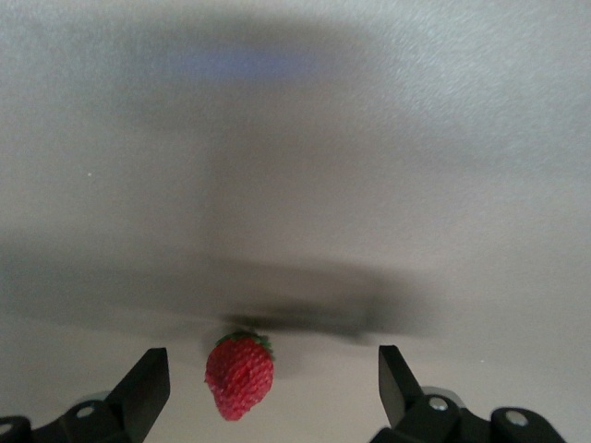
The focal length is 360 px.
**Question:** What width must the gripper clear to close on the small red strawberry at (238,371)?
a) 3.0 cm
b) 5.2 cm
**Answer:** a)

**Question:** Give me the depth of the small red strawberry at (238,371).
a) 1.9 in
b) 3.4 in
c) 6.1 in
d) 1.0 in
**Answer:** c)

